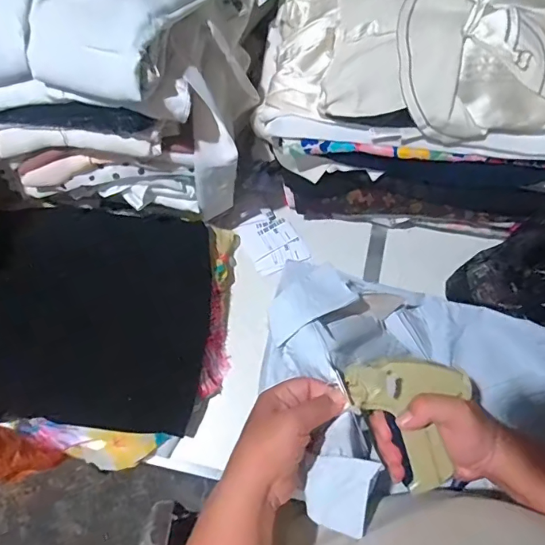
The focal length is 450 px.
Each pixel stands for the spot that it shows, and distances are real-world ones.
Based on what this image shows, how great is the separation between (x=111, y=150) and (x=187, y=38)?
0.13 meters

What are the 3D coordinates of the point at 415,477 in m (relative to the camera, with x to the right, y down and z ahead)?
(0.130, 0.186, 0.412)

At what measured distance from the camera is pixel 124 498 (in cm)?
117.9

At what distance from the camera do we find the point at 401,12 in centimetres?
49.1

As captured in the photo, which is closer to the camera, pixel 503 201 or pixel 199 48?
pixel 199 48

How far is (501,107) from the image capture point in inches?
17.82

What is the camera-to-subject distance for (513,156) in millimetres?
473

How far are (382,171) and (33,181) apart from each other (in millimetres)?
385

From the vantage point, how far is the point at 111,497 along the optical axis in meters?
1.18

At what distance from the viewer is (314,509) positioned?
1.337 feet

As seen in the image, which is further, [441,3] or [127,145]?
[441,3]

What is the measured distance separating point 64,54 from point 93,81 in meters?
0.03

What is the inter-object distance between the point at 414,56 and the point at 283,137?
156mm

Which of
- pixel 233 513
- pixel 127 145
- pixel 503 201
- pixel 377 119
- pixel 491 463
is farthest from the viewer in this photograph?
pixel 503 201

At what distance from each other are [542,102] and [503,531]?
0.39 meters

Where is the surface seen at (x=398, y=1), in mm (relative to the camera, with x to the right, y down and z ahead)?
(140, -300, 502)

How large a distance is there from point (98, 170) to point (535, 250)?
0.48m

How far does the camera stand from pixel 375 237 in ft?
2.07

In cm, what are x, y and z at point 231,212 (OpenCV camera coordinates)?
(-5.6, -8.2, 61.6)

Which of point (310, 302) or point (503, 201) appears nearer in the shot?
point (310, 302)

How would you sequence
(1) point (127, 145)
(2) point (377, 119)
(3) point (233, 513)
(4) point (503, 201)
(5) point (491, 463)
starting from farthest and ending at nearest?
(4) point (503, 201) → (2) point (377, 119) → (1) point (127, 145) → (5) point (491, 463) → (3) point (233, 513)

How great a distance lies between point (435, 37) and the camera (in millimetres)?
462

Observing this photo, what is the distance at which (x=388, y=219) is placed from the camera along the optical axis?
0.60m
